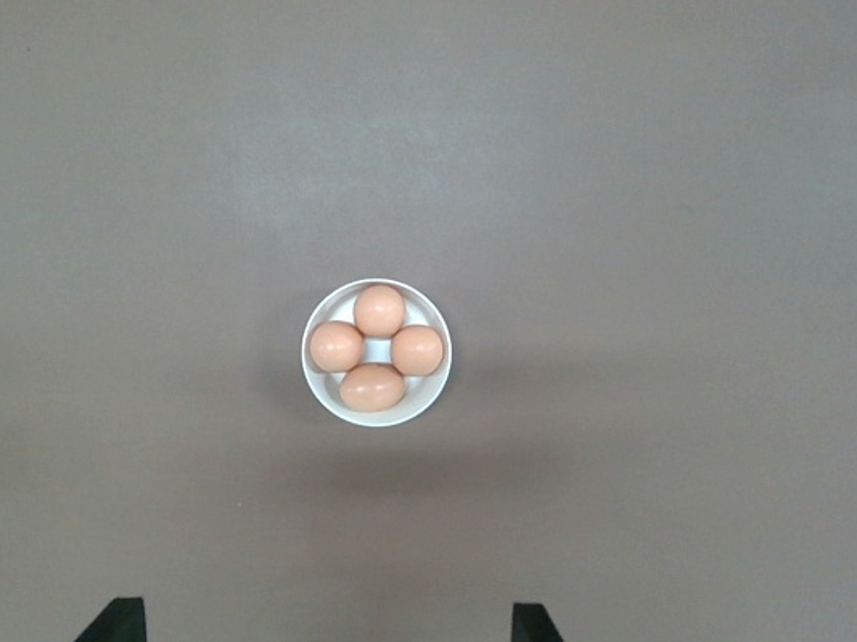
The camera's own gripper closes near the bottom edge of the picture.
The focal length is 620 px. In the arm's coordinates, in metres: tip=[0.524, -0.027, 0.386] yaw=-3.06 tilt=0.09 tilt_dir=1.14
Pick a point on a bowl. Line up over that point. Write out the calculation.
Bowl: pixel (375, 353)
Spot straight below the gripper: (375, 380)
Gap right in the image ≈ -0.002 m
Gap up in the image ≈ 0.018 m
Image right, in the arm's axes = (cos(yaw), sin(yaw)) = (cos(-3.06), sin(-3.06)) = (-0.997, -0.082)
Image up, in the arm's axes = (-sin(yaw), cos(yaw)) = (0.082, -0.997)
Move = gap right × image right + gap up × image up = -0.002 × (-0.997, -0.082) + 0.018 × (0.082, -0.997) = (0.003, -0.018) m
Goal = tip + move = (0.524, -0.027) + (0.003, -0.018) = (0.527, -0.045) m
Length of the move = √(0.003² + (-0.018)²) = 0.018 m
Lined up before the move (within 0.02 m)? 0.018 < 0.02, so yes
